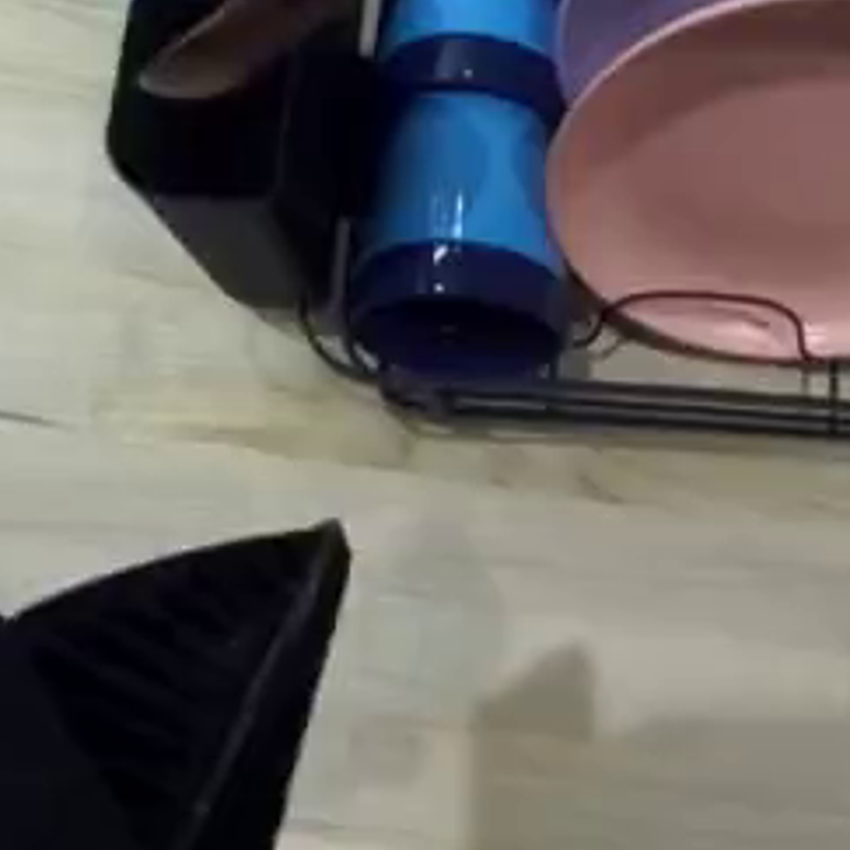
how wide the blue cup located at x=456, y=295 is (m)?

approximately 0.063 m

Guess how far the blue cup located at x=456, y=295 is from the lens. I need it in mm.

approximately 417 mm

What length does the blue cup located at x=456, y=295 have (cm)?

approximately 10.3 cm

